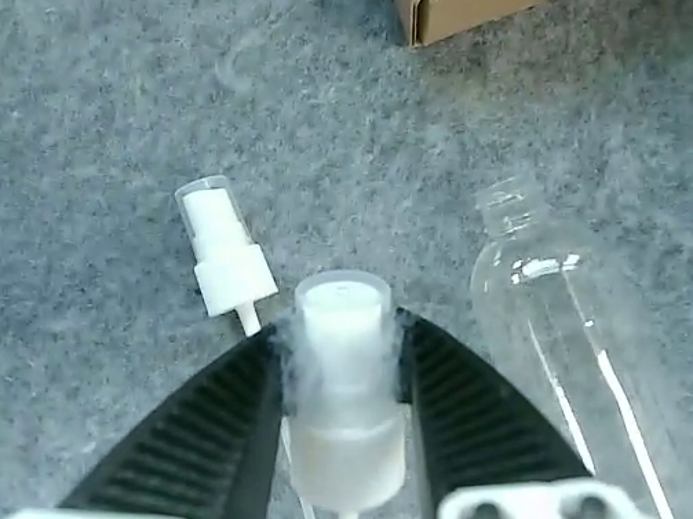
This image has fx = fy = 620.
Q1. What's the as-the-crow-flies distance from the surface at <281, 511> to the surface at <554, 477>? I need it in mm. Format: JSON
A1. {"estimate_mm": 143}

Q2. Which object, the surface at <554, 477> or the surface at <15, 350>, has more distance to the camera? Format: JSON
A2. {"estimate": "surface at <15, 350>"}

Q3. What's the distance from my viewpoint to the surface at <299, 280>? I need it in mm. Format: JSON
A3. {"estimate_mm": 205}

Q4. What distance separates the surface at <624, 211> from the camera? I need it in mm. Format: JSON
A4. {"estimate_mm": 197}

